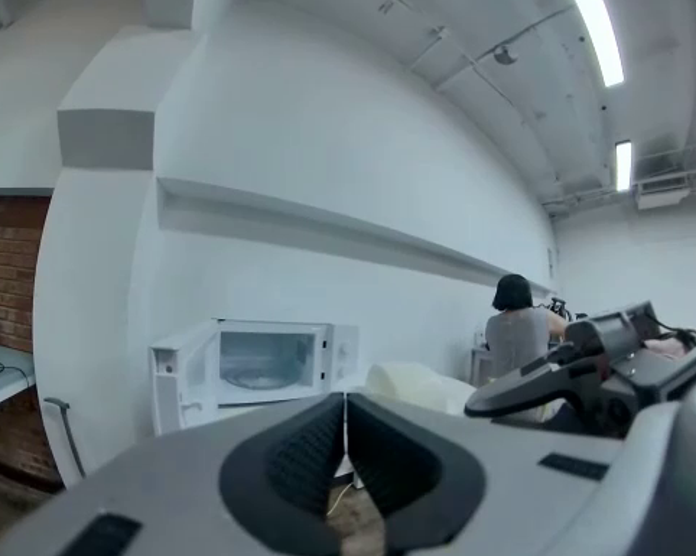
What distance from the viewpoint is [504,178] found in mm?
2138

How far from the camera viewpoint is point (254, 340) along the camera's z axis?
2.591 ft

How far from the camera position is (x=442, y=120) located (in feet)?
5.071

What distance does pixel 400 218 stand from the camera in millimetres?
1133

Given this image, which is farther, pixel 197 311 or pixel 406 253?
pixel 406 253

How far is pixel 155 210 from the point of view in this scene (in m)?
0.636

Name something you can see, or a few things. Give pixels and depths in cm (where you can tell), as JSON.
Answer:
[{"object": "food", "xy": [418, 383]}, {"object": "microwave", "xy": [256, 363], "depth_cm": 77.2}]

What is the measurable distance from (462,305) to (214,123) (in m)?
1.936

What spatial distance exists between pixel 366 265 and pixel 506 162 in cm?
266.1

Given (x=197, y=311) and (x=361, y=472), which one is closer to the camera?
(x=361, y=472)

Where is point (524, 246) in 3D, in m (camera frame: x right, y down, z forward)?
(2.161, -0.410, 2.229)

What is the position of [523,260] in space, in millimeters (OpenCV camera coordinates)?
(2048, -222, 2142)

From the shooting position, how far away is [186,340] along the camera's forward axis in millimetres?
234

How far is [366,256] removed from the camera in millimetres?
1193

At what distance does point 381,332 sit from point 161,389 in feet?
3.670

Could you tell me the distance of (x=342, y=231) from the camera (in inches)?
44.65

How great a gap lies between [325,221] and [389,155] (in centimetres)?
55.5
